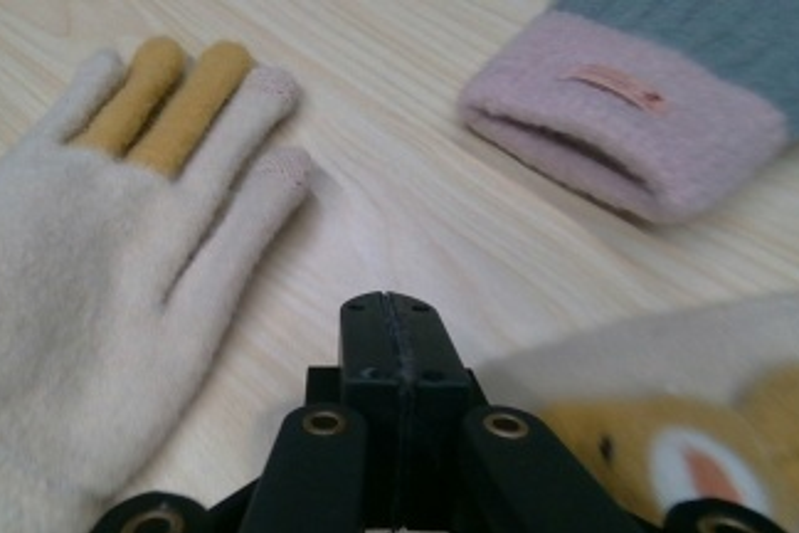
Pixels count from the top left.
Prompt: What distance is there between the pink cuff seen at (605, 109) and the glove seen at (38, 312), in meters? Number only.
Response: 0.164

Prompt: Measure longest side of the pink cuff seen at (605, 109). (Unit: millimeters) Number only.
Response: 78

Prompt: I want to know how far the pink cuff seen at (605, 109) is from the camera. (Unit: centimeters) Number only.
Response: 14.9

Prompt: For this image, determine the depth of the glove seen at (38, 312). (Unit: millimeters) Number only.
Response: 140

